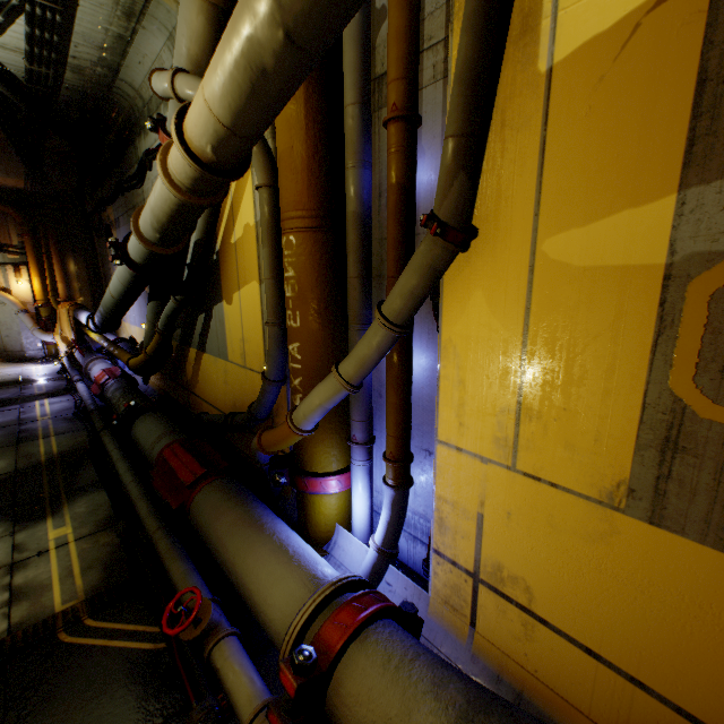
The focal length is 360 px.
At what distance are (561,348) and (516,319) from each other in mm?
333

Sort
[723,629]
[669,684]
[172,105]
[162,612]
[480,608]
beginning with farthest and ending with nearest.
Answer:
[172,105]
[162,612]
[480,608]
[669,684]
[723,629]

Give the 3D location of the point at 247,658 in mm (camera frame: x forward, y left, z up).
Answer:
(2959, 939, -2427)

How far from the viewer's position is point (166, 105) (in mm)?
6430

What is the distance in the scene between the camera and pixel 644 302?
187cm

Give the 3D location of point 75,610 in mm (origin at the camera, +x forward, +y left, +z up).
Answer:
(3715, 2943, -2548)

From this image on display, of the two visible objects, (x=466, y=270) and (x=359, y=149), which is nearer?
(x=466, y=270)

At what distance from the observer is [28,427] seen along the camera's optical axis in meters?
8.51

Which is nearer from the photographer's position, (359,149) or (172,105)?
(359,149)

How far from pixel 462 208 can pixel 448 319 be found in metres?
0.85

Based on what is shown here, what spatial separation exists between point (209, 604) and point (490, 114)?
4269 mm

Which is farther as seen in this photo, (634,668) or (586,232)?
(634,668)

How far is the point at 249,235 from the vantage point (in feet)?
16.1

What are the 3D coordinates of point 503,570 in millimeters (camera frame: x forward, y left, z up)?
(2748, -1078, -1584)

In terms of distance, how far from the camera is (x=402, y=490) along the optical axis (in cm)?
356

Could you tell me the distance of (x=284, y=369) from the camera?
4578 mm

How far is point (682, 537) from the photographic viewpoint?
6.24ft

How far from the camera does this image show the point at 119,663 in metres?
3.21

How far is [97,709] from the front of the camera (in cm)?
286

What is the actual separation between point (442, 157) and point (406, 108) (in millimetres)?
1073

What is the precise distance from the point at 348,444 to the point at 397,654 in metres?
1.91

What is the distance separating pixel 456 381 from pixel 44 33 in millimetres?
8233

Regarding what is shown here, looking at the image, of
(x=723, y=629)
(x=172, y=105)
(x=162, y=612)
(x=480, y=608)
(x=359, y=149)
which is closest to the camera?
(x=723, y=629)
